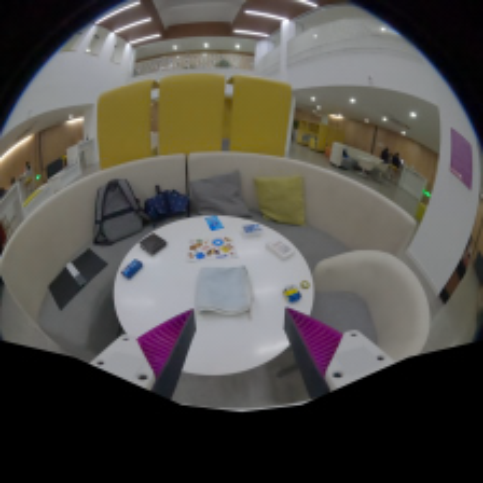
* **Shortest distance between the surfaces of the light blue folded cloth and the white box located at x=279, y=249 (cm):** 17.0 centimeters
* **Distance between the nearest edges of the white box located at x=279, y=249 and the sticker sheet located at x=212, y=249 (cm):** 14.6 centimeters
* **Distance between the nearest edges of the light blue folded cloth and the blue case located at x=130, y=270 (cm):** 25.0 centimeters
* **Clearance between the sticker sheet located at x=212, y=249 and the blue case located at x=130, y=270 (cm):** 20.4 centimeters
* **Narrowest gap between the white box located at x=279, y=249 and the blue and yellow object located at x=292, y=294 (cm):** 16.8 centimeters
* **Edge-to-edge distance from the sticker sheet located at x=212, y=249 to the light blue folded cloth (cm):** 7.4 centimeters
